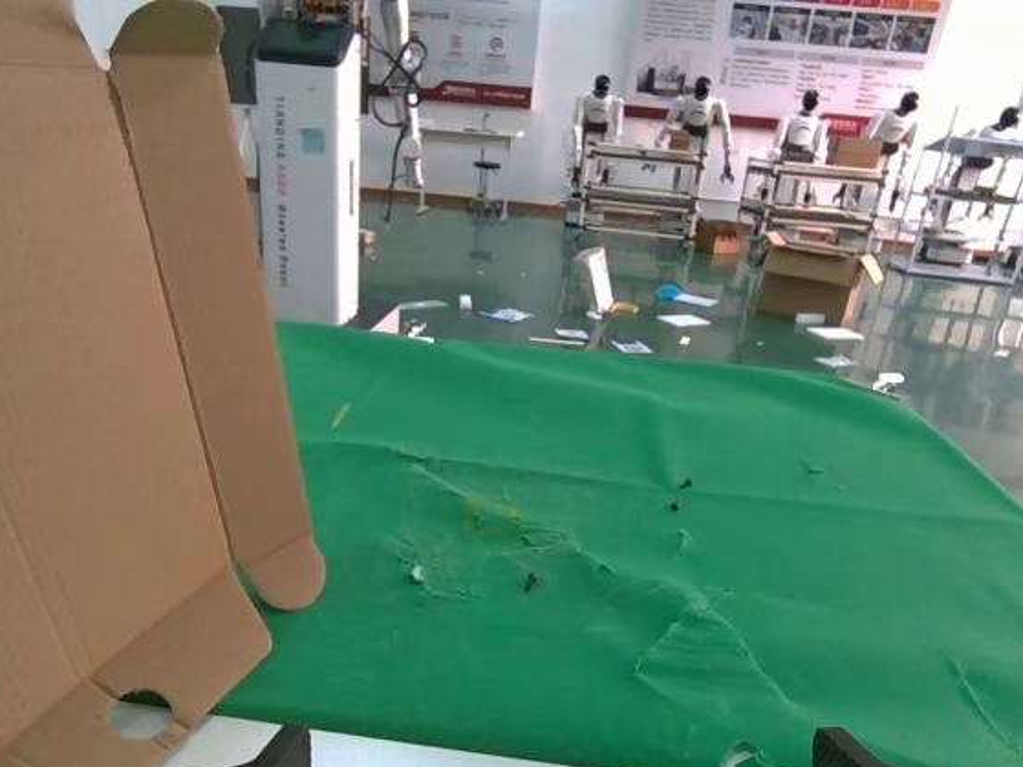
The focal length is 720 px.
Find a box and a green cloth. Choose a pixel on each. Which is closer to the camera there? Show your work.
Box: pixel (807, 279), depth ≈ 433.9 cm
Green cloth: pixel (840, 575), depth ≈ 44.1 cm
Compare the depths: 44.1 < 433.9
Closer to the camera: green cloth
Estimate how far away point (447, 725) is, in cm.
31.2
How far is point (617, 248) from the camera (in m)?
5.797
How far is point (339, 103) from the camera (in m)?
2.239
